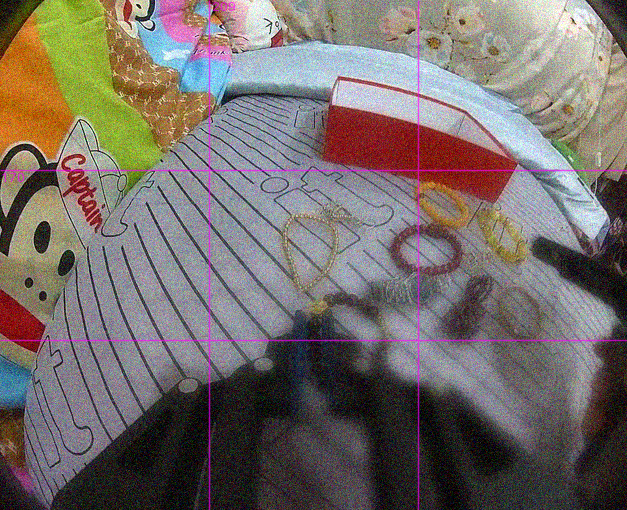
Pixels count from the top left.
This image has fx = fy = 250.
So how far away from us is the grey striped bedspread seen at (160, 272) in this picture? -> 15.4 cm
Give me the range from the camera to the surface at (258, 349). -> 13.3 cm
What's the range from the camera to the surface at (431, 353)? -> 13.9 cm
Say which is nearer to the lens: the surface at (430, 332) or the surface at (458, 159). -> the surface at (430, 332)
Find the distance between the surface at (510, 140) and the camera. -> 37.6 cm
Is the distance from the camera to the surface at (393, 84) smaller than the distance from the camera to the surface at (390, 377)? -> no
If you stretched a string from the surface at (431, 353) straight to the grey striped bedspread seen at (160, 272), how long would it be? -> 19.5 cm
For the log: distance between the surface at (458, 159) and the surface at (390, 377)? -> 24.6 cm
